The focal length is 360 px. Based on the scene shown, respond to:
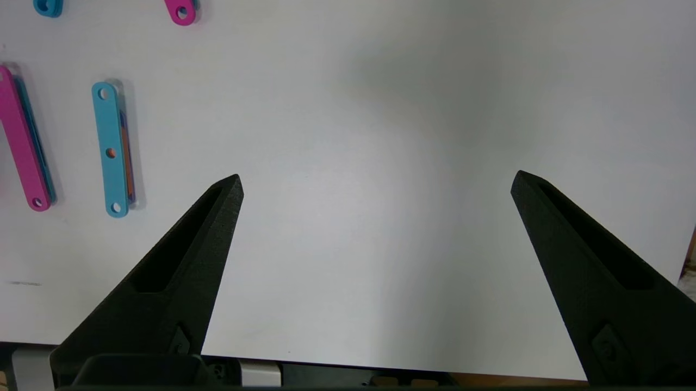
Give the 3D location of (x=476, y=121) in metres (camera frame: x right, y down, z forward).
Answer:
(0.104, -0.066, 0.293)

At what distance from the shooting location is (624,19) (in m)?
0.27

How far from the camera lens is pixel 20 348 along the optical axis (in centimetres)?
45.3

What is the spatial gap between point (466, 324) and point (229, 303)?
0.23 meters

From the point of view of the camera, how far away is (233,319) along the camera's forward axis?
353 mm

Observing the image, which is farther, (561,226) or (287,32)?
(287,32)

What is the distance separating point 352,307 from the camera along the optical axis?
13.43 inches

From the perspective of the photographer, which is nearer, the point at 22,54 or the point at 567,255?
the point at 567,255

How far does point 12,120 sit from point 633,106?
52.3 centimetres

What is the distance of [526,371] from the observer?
34.9 centimetres

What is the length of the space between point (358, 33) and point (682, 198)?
1.000 ft

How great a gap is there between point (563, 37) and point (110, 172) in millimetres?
395

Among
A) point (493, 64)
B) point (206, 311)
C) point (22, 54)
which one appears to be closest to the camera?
point (206, 311)

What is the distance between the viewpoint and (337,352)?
356 millimetres

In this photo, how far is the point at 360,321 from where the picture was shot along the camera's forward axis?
0.34 metres

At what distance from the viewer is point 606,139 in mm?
290

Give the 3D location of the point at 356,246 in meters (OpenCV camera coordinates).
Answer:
(0.005, 0.042, 0.326)

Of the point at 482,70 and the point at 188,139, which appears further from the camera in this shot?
the point at 188,139

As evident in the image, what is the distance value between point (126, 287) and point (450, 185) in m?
0.27

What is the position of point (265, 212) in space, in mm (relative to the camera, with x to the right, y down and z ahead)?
(-78, 11, 323)

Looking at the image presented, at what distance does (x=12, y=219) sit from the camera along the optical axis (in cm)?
34.3

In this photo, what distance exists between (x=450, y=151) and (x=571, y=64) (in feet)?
0.37

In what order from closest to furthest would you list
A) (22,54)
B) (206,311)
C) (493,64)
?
(206,311) < (493,64) < (22,54)
